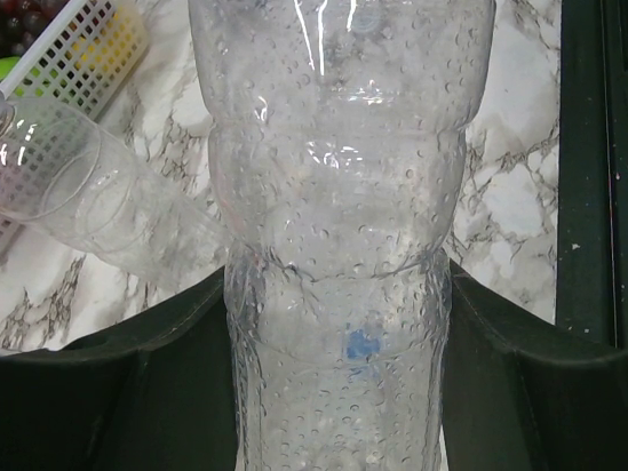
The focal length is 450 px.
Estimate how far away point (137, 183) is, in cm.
25.0
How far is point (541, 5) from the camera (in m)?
0.404
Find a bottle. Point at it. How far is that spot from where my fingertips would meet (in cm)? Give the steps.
Where the fingertips would meet: at (344, 258), depth ≈ 14.9 cm
Bottle: at (69, 180), depth ≈ 21.5 cm
Ahead = object depth - fingertip depth = 21.5 - 14.9 = 6.6 cm
Right of the fingertips ≈ -13.6 cm
Down from the fingertips ≈ -2.9 cm
Total distance = √(ahead² + right² + down²) = √(6.6² + (-13.6)² + (-2.9)²) = 15.4 cm
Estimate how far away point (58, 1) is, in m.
0.392
